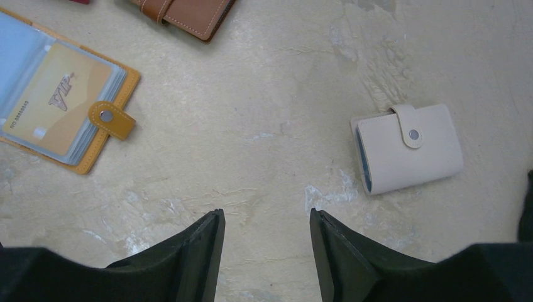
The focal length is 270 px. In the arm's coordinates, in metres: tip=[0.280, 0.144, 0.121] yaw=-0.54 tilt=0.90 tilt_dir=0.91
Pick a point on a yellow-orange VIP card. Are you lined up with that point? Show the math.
Yellow-orange VIP card: at (63, 89)
Going straight down, the gripper lands at: (248, 210)
Error right in the picture ≈ -0.160 m
Error up in the picture ≈ 0.102 m
Picture right, in the arm's axes = (cos(yaw), sin(yaw)) = (cos(-0.54), sin(-0.54)) = (0.858, -0.514)
Picture up, in the arm's axes = (-sin(yaw), cos(yaw)) = (0.514, 0.858)
Move = error right · picture right + error up · picture up = -0.160 · (0.858, -0.514) + 0.102 · (0.514, 0.858) = (-0.085, 0.170) m
New position = tip + move = (0.280, 0.144) + (-0.085, 0.170) = (0.195, 0.314) m
Length of the move = √((-0.085)² + 0.170²) = 0.190 m
Lined up (within 0.02 m)? 0.190 ≥ 0.02, so no
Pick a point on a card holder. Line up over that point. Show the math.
Card holder: at (115, 126)
Going straight down, the gripper lands at: (248, 210)
Error right in the picture ≈ -0.112 m
Error up in the picture ≈ 0.070 m
Picture right, in the arm's axes = (cos(yaw), sin(yaw)) = (cos(-0.54), sin(-0.54)) = (0.858, -0.514)
Picture up, in the arm's axes = (-sin(yaw), cos(yaw)) = (0.514, 0.858)
Move = error right · picture right + error up · picture up = -0.112 · (0.858, -0.514) + 0.070 · (0.514, 0.858) = (-0.060, 0.118) m
New position = tip + move = (0.280, 0.144) + (-0.060, 0.118) = (0.220, 0.262) m
Length of the move = √((-0.060)² + 0.118²) = 0.132 m
Lined up before the move (within 0.02 m)? 0.132 ≥ 0.02, so no
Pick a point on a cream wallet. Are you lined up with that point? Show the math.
Cream wallet: at (408, 147)
Going straight down, the gripper lands at: (248, 210)
Error right in the picture ≈ 0.152 m
Error up in the picture ≈ 0.060 m
Picture right, in the arm's axes = (cos(yaw), sin(yaw)) = (cos(-0.54), sin(-0.54)) = (0.858, -0.514)
Picture up, in the arm's axes = (-sin(yaw), cos(yaw)) = (0.514, 0.858)
Move = error right · picture right + error up · picture up = 0.152 · (0.858, -0.514) + 0.060 · (0.514, 0.858) = (0.161, -0.027) m
New position = tip + move = (0.280, 0.144) + (0.161, -0.027) = (0.441, 0.117) m
Length of the move = √(0.161² + (-0.027)²) = 0.163 m
Lined up (within 0.02 m)? 0.163 ≥ 0.02, so no
